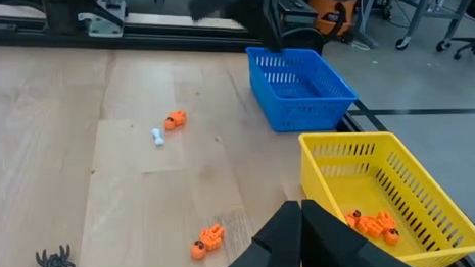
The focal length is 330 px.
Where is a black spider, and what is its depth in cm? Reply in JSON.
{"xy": [55, 265], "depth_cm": 24.9}
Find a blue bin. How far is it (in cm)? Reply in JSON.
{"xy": [285, 89], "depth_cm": 52.5}
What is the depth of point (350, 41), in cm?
337.0
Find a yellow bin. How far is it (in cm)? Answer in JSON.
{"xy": [364, 175], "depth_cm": 37.7}
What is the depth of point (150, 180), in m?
0.333
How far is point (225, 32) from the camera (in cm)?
62.5
